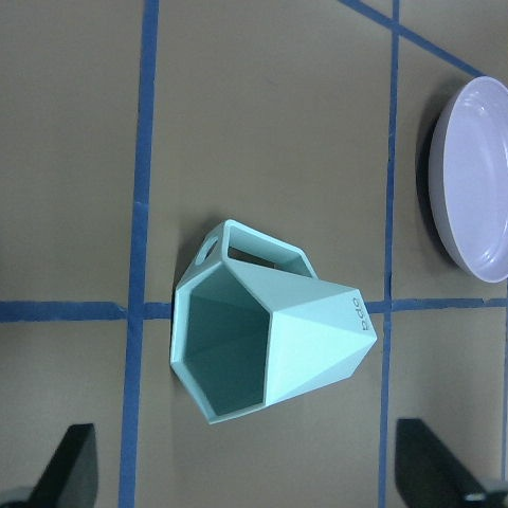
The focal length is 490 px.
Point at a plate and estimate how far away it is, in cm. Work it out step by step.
Location: (481, 164)
Edges: (482, 77), (482, 279)
Size in pixels = 279 - 77 = 202 px
True size ≈ 19.4 cm
Distance from the camera = focal length × true size / size in pixels = 490 × 19.4 / 202 = 47.1 cm
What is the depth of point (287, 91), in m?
0.344
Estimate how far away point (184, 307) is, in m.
0.287
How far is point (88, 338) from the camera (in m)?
0.254
